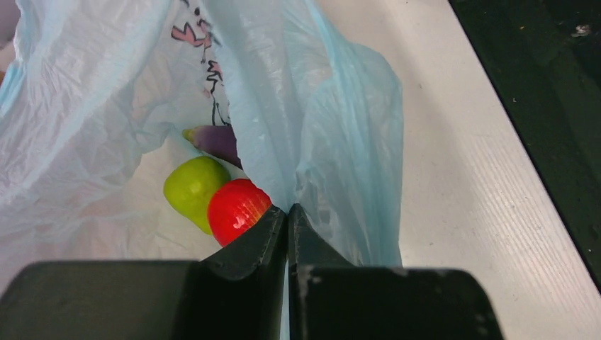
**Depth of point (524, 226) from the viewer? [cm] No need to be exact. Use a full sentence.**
From the lens, point (524, 226) is about 27 centimeters away.

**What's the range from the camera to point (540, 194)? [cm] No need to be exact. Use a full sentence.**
Measured from the camera, point (540, 194) is 27 centimeters away.

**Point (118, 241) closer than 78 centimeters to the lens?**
yes

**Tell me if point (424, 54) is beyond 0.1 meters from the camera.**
yes

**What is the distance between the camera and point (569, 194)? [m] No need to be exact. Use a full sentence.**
The range from the camera to point (569, 194) is 0.26 meters.

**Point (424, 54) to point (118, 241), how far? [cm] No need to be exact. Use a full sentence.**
Measured in 3D, the distance from point (424, 54) to point (118, 241) is 42 centimeters.

